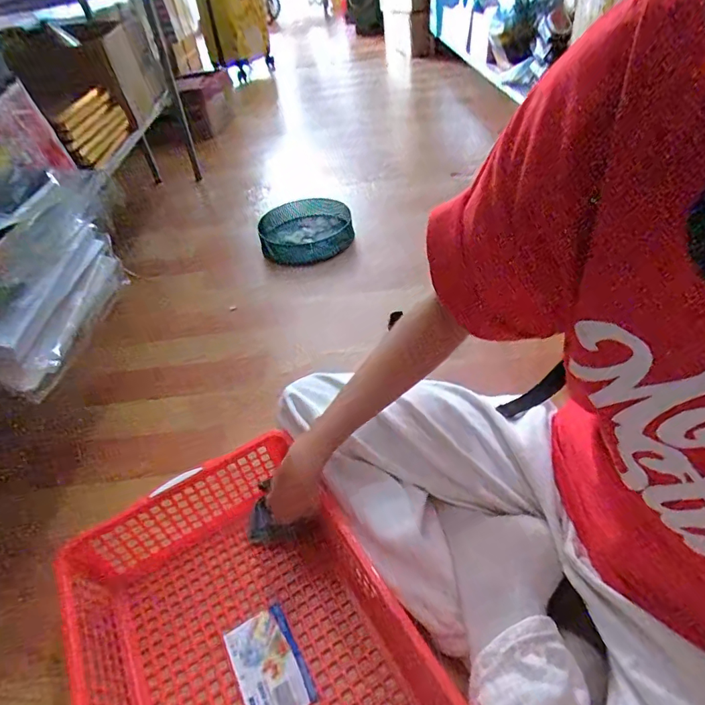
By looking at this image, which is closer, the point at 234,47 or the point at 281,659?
the point at 281,659

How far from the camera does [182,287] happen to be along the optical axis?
3.220 feet

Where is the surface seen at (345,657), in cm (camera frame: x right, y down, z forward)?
(-0.8, 33.1, 49.7)

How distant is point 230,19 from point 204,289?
174.0 cm

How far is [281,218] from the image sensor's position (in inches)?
45.85

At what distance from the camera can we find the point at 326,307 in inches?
36.24

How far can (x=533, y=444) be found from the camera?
51.2 centimetres

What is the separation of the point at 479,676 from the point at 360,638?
0.508 feet

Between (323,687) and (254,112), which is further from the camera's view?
(254,112)

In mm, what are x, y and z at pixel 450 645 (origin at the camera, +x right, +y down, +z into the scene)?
(97, 291, 455)

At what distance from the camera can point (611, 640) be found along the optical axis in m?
0.39

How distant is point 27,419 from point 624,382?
68.2 cm

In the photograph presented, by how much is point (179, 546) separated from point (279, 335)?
1.371ft

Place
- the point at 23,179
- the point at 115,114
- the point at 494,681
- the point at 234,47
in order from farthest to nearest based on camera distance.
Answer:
the point at 234,47, the point at 115,114, the point at 23,179, the point at 494,681

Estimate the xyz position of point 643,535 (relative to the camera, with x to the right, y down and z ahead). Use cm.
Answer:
(26.4, 16.7, 41.7)

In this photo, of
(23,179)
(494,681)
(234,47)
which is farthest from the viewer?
(234,47)

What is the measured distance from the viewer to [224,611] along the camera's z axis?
0.55 meters

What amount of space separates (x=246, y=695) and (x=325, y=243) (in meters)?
0.87

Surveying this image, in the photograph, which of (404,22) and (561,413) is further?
(404,22)

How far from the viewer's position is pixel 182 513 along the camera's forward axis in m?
0.59

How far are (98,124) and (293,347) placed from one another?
2.170ft

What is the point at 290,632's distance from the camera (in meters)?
0.52

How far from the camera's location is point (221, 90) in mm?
1924
